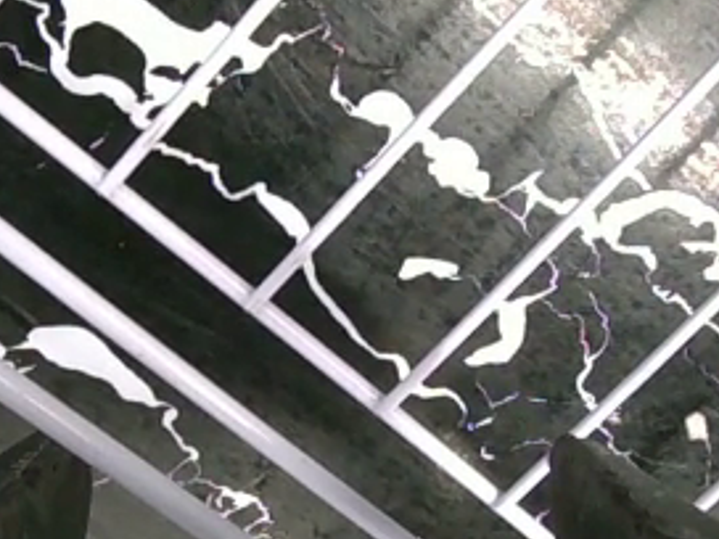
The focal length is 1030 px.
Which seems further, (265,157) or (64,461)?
(265,157)

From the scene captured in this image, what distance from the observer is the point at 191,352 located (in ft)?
0.621

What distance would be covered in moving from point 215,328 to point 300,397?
0.070 feet

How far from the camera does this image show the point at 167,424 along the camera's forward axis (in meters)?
0.193

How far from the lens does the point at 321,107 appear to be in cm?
18.0

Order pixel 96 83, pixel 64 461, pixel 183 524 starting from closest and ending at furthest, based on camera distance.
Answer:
pixel 64 461
pixel 96 83
pixel 183 524

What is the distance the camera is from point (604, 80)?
0.187 meters

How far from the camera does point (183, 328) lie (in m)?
0.188

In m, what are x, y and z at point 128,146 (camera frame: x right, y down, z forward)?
(-0.040, -0.021, 0.177)

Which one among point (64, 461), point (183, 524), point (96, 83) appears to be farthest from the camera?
point (183, 524)

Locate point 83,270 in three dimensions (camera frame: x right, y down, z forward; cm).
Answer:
(-4.9, 0.0, 18.2)

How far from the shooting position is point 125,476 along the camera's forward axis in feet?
0.638

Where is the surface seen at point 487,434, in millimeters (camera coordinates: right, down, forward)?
(25, 33, 205)

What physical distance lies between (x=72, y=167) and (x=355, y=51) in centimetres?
5.2

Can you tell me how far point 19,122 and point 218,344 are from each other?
5.2cm

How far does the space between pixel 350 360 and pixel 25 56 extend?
0.079m

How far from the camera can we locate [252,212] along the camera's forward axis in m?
0.184

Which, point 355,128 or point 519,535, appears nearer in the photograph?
point 355,128

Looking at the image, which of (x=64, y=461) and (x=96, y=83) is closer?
(x=64, y=461)

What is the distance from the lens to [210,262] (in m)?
0.185

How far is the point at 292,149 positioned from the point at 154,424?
58 mm

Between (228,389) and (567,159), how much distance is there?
0.076 meters

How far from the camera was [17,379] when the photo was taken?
0.185 m
